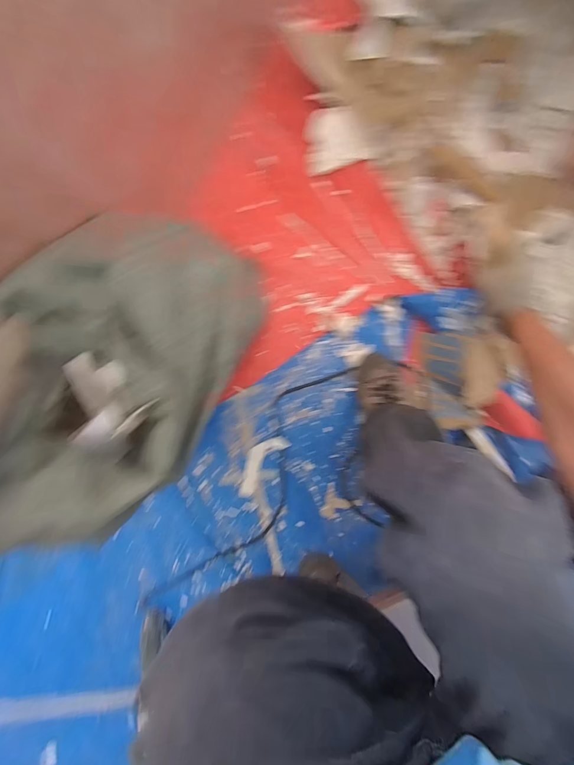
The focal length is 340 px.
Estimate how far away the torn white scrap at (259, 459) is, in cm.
70.6
